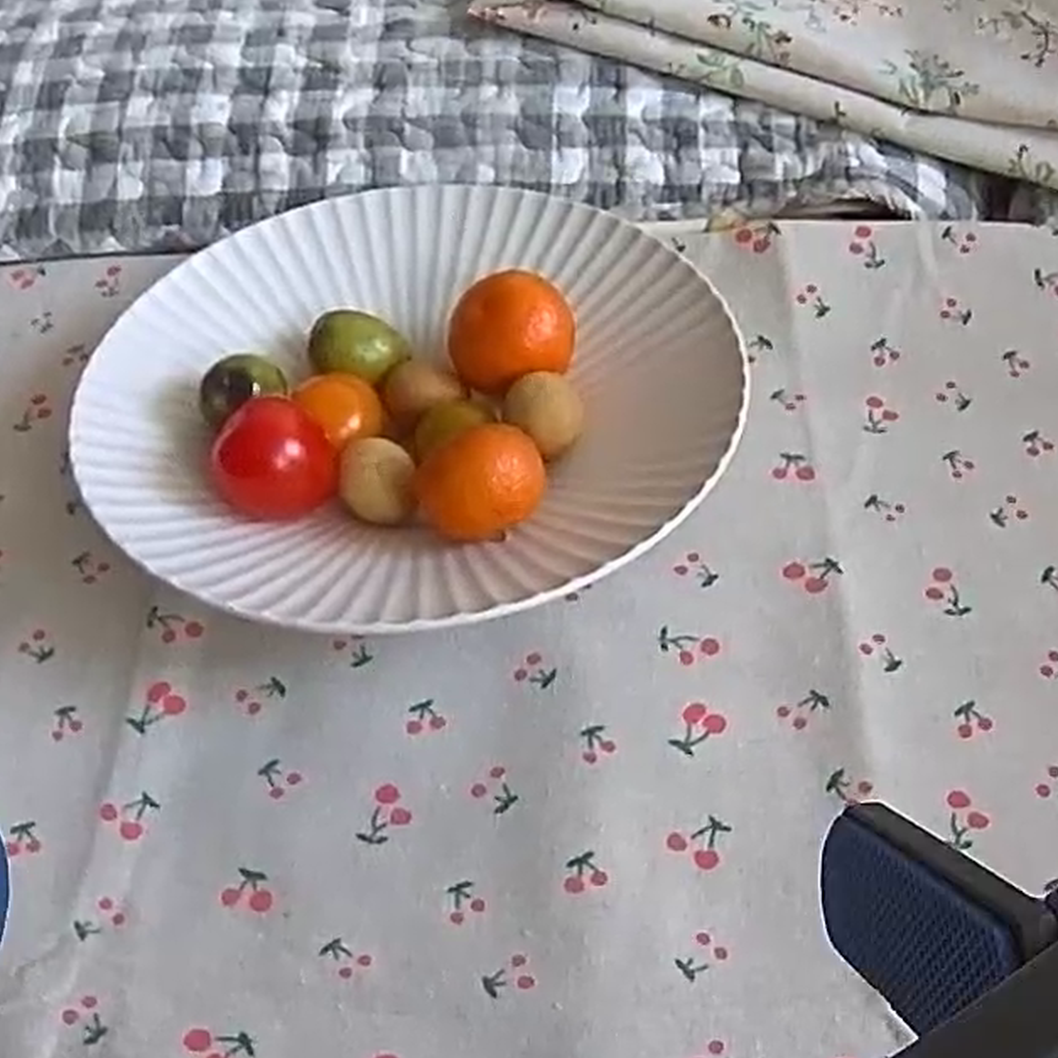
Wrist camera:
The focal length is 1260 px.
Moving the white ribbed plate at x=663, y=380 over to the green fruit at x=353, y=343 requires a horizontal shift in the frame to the left.
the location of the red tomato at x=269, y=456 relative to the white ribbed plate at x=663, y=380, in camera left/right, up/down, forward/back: 0.124 metres left, 0.026 metres down and 0.026 metres back
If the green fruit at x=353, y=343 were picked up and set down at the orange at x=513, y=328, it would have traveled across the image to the right.
